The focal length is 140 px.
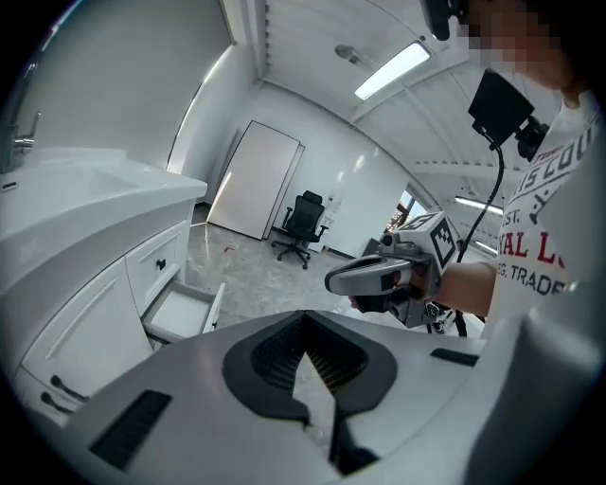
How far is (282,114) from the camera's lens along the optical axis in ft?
7.408

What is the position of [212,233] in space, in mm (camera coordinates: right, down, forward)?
(-1291, -123, 1819)

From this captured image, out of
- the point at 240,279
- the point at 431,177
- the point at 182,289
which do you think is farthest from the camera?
the point at 431,177

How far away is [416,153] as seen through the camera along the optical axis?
8.102 feet

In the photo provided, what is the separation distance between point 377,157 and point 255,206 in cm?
295.8

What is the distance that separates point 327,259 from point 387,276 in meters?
2.876

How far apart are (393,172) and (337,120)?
1.856 meters

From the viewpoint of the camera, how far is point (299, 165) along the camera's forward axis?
2.650m

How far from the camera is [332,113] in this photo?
2.385m

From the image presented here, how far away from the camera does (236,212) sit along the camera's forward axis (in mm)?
2136

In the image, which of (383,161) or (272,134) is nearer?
(272,134)

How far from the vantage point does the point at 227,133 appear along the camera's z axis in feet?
7.172

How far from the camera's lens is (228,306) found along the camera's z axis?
0.973m

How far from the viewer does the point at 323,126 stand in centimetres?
246.9

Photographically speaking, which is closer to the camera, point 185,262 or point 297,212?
point 185,262

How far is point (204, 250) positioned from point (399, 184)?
433.4 centimetres

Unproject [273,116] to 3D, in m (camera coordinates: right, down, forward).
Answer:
(-0.605, -2.488, 2.240)

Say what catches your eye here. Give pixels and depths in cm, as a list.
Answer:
- white door (255, 180): 215.5 cm
- black office chair (304, 223): 248.6 cm
